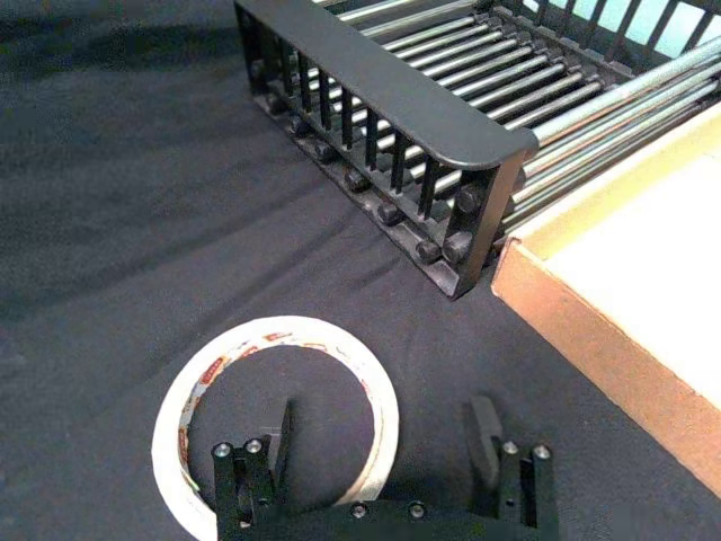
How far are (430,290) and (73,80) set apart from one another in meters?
0.330

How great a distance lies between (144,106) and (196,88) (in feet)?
0.133

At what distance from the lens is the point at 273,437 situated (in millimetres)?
162

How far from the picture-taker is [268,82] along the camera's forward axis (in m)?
0.308

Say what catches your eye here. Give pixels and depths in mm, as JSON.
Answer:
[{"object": "brown box", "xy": [608, 351], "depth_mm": 173}, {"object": "black box", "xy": [383, 79], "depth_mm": 176}, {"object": "white tape", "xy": [181, 407], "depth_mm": 175}]

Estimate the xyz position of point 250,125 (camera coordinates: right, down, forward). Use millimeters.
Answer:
(-79, -105, 308)

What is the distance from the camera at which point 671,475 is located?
169mm

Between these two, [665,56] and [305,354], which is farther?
[665,56]

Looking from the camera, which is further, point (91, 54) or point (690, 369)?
point (91, 54)

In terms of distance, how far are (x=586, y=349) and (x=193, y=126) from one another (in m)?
0.279

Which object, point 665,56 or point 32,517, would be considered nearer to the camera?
point 32,517

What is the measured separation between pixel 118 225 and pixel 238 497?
0.572 ft

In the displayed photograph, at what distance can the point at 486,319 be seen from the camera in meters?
0.211

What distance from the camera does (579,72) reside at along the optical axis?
32.8 centimetres

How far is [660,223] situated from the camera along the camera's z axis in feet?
0.817

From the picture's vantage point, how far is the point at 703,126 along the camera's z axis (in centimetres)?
24.9

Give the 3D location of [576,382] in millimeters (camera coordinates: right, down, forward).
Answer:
(92, 46, 192)

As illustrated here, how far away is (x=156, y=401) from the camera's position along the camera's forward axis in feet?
0.609
